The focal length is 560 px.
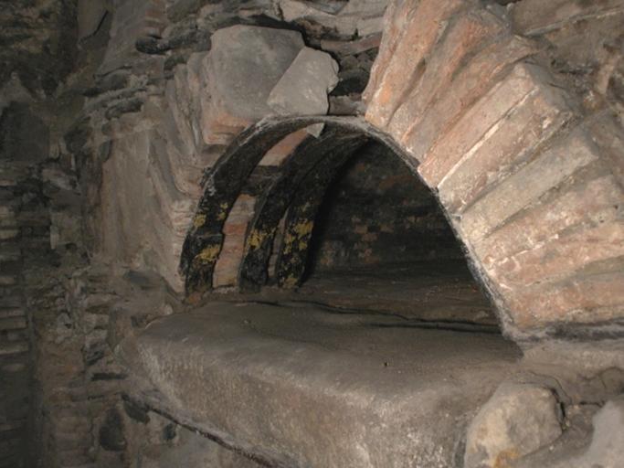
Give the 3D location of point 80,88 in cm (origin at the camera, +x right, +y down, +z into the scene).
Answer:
(-132, -83, 317)

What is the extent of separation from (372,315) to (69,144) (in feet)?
6.99

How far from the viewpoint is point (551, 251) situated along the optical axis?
3.87 ft

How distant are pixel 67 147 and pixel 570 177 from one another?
2940mm

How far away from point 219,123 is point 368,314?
926 millimetres

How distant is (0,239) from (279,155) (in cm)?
198

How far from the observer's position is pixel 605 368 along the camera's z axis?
119 cm

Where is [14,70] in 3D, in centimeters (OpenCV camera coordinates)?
(-178, -97, 332)

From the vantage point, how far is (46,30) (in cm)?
325

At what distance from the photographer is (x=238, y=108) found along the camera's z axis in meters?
1.96

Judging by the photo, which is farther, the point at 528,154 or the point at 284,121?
the point at 284,121

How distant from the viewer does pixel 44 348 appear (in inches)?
124

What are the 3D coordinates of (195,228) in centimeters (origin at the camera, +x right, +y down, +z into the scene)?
(-50, -3, 238)

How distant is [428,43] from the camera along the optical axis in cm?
132

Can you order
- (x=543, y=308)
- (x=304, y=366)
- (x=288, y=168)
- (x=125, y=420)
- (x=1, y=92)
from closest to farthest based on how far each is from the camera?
(x=543, y=308) < (x=304, y=366) < (x=288, y=168) < (x=125, y=420) < (x=1, y=92)

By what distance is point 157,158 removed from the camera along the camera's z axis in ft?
7.97

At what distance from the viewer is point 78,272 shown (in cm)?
303

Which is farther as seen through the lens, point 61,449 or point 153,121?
point 61,449

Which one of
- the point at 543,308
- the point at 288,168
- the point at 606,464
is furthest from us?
the point at 288,168

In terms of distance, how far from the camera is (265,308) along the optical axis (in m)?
2.39

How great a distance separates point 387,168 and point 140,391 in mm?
1967

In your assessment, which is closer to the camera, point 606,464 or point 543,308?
point 606,464

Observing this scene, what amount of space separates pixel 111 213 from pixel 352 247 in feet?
4.98
